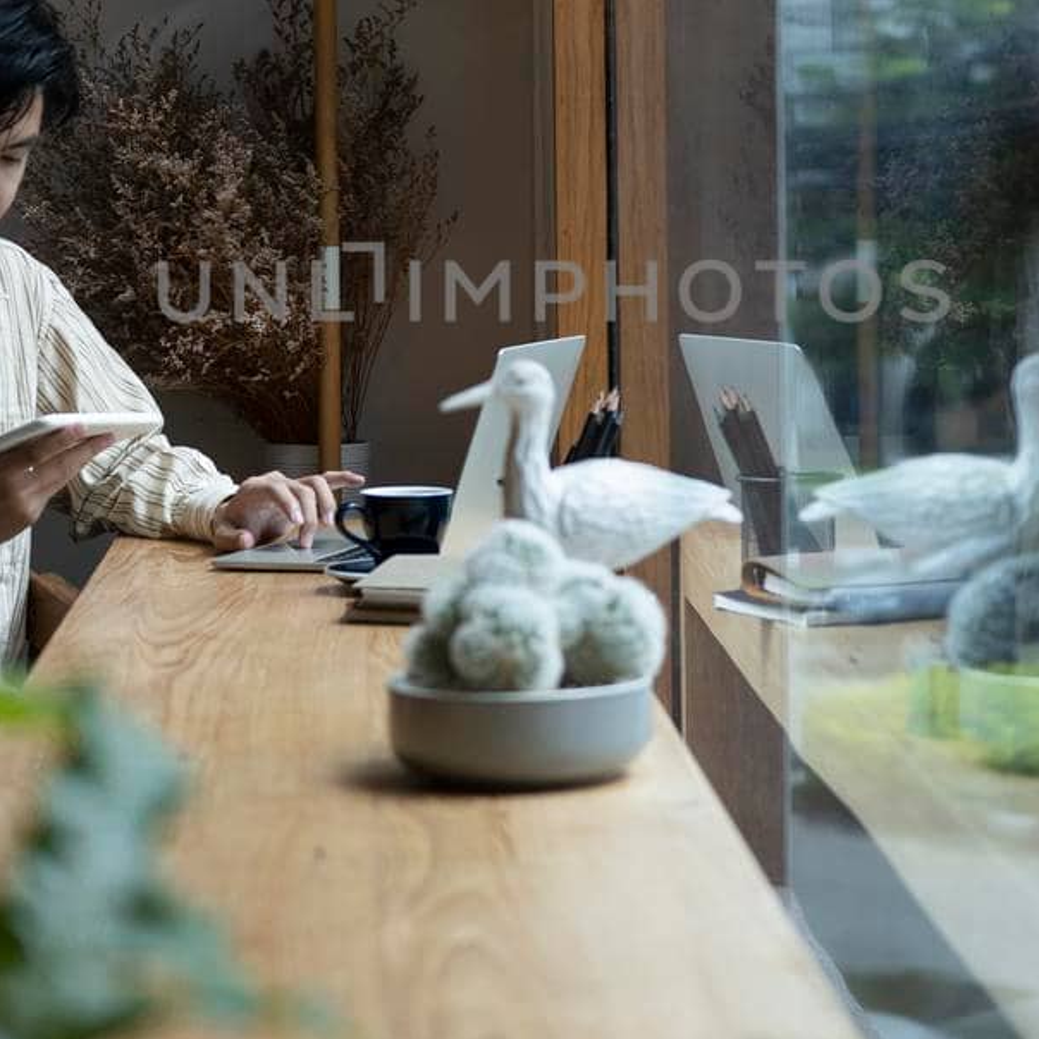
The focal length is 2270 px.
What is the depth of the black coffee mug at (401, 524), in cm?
217.4
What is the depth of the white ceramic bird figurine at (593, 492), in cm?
141.6
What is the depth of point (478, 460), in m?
1.702
